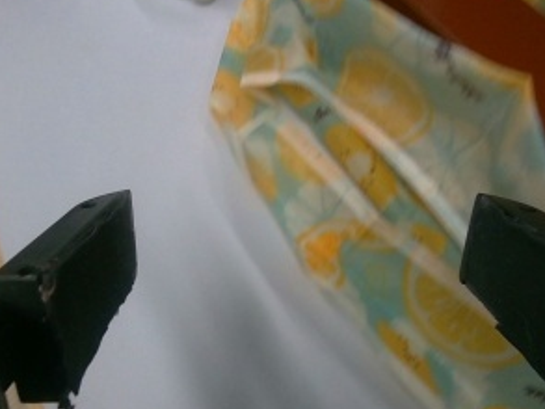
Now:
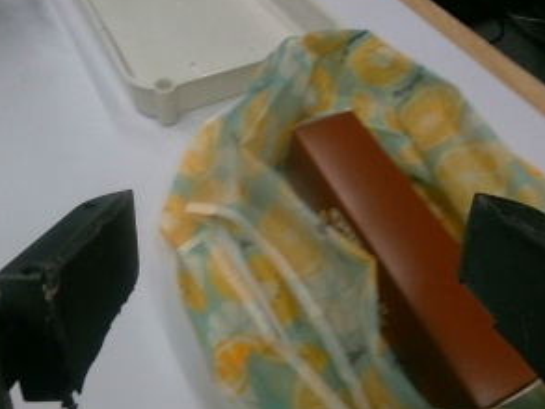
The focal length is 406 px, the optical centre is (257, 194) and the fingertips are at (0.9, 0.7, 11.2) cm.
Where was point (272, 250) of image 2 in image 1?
[357, 116]
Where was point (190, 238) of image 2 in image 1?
[249, 120]
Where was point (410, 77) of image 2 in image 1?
out of view
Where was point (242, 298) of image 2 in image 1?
[325, 177]
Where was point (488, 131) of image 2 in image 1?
out of view
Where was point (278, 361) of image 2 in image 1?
[382, 247]
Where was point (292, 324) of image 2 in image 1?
[396, 201]
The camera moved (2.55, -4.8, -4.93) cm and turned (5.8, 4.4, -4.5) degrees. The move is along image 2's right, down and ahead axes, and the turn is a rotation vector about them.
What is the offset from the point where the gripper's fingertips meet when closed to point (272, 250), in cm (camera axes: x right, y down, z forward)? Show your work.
In image 1: (357, 116)
Lens distortion: small
Corrected for the turn = (357, 116) rotated by (-5.8, -4.4, 4.5) degrees = (327, 165)
Shift in y = 165 - 250 = -85 px
Pixels from centre = 165 - 194 = -29 px
Depth = (focal length · move down - pixels from centre · move ahead) / shift = (406 · (-4.8) - (-29) · (-4.93)) / (-85) = (-1948.8 - 142.97) / (-85) = -2091.77 / (-85) = 24.6 cm
Right of the camera = (x - centre x) · depth / focal length = (272 - 257) · 24.6 / 406 = 0.9 cm
Down from the camera = (y - centre y) · depth / focal length = (250 - 194) · 24.6 / 406 = 3.4 cm
From the fingertips = (right, down, depth) - fingertips = (0.9, 3.4, 24.6) - (0.9, 0.7, 11.2) = (0.0, 2.7, 13.4) cm
Would the fingertips close on that exact spot? no
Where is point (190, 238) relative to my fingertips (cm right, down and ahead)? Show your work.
In image 1: (249, 120)
Lens distortion: small
Corrected for the turn = (249, 120) rotated by (-5.8, -4.4, 4.5) degrees = (222, 160)
Shift in y = 160 - 238 = -78 px
Pixels from centre = 160 - 194 = -34 px
Depth = (focal length · move down - pixels from centre · move ahead) / shift = (406 · (-4.8) - (-34) · (-4.93)) / (-78) = (-1948.8 - 167.62) / (-78) = -2116.42 / (-78) = 27.1 cm
Right of the camera = (x - centre x) · depth / focal length = (190 - 257) · 27.1 / 406 = -4.5 cm
Down from the camera = (y - centre y) · depth / focal length = (238 - 194) · 27.1 / 406 = 2.9 cm
From the fingertips = (right, down, depth) - fingertips = (-4.5, 2.9, 27.1) - (0.9, 0.7, 11.2) = (-5.4, 2.2, 15.9) cm
Would the fingertips close on that exact spot? no
